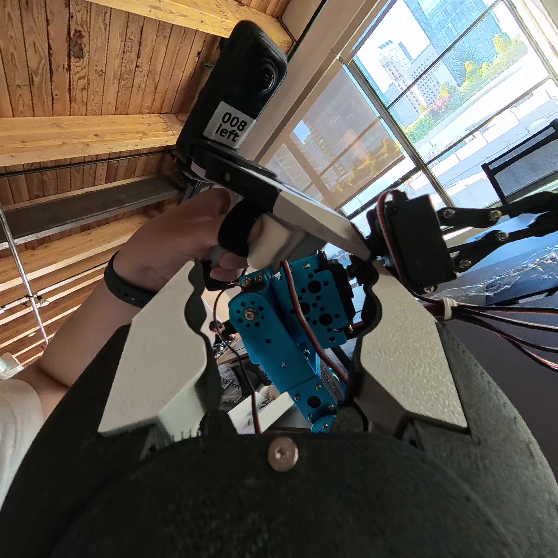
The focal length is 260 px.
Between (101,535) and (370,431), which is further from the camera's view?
(370,431)

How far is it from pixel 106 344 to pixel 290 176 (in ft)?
14.012

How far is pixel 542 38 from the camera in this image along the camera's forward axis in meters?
1.946

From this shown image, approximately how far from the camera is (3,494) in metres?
0.232

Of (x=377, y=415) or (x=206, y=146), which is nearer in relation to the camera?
(x=377, y=415)

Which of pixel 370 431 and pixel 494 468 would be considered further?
pixel 370 431

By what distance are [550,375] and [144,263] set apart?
448 millimetres

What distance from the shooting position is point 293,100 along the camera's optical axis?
315.0cm

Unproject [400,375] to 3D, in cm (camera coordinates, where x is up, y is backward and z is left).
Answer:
(-2.6, -6.9, -3.3)

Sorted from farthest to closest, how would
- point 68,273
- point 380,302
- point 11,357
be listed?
point 11,357 → point 68,273 → point 380,302

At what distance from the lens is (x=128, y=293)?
0.225 meters

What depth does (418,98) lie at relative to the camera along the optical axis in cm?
271.9

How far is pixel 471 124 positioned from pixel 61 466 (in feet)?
12.077

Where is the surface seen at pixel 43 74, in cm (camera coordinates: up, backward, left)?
(148.9, -188.6, 170.2)

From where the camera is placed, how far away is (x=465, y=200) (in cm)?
294.3

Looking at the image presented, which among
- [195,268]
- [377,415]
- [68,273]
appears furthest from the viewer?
[68,273]

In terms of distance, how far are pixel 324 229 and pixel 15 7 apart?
259.4 cm

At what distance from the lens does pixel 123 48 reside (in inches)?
81.35

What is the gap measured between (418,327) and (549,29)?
10.265 feet

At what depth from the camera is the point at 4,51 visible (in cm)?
165.3

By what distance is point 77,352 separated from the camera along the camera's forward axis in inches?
11.11

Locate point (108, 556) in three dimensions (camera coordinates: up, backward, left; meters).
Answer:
(-0.042, -0.040, 0.026)

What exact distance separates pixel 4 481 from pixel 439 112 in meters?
3.725
